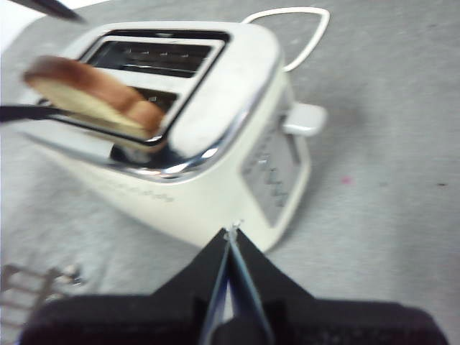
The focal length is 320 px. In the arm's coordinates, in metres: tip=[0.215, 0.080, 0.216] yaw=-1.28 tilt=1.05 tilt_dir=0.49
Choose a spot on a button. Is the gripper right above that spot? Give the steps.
Button: at (306, 118)
Going straight down, the gripper lands at: (308, 334)
Offset right in the picture ≈ 0.035 m
Offset up in the picture ≈ 0.126 m
Picture right, in the arm's axes = (cos(yaw), sin(yaw)) = (cos(-1.28), sin(-1.28)) = (0.287, -0.958)
Picture up, in the arm's axes = (-sin(yaw), cos(yaw)) = (0.958, 0.287)
Move = offset right · picture right + offset up · picture up = 0.035 · (0.287, -0.958) + 0.126 · (0.958, 0.287) = (0.131, 0.003) m
Goal = tip + move = (0.215, 0.080) + (0.131, 0.003) = (0.346, 0.083) m
Length of the move = √(0.131² + 0.003²) = 0.131 m
Lined up (within 0.02 m)? 0.131 ≥ 0.02, so no
